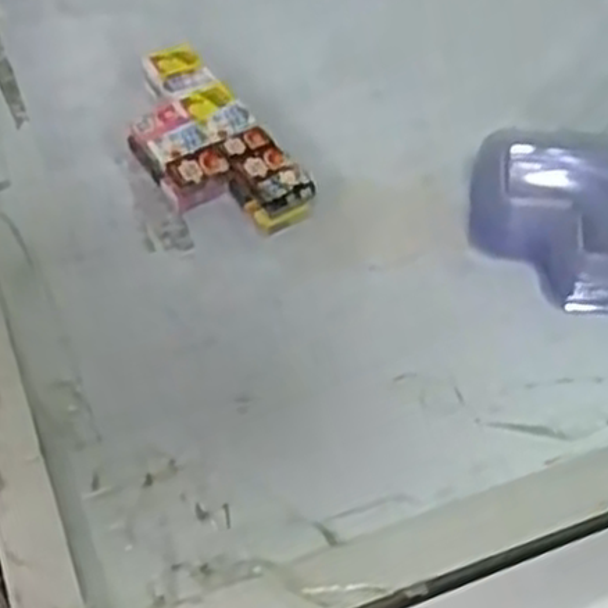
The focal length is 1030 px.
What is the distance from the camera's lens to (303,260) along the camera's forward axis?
47.1 centimetres

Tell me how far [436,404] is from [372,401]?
0.027 m

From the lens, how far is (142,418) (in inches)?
16.51

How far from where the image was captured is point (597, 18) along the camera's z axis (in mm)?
578

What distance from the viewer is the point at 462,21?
1.849 feet

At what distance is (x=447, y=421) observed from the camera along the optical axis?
0.419 meters

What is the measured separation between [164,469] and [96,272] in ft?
0.347

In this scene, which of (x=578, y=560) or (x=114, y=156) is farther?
(x=114, y=156)

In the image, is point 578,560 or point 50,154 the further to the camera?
point 50,154

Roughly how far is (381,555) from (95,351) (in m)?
0.150

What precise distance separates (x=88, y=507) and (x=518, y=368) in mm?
186

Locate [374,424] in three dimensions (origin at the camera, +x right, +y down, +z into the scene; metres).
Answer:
(0.029, 0.049, 0.416)

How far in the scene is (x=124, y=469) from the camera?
40.4 centimetres

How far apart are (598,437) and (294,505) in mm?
128

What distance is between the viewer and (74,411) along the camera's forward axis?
0.421 meters

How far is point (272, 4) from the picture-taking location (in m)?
0.568

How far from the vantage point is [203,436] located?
41.3 centimetres

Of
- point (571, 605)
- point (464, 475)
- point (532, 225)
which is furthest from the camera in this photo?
point (532, 225)

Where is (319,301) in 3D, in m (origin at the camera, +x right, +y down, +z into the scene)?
(0.007, -0.001, 0.458)

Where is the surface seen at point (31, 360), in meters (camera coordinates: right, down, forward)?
(-0.113, 0.024, 0.433)

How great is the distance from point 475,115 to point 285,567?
0.854 ft

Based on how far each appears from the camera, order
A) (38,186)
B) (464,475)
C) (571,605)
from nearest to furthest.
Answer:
(571,605) → (464,475) → (38,186)

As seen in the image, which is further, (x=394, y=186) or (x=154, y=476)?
(x=394, y=186)
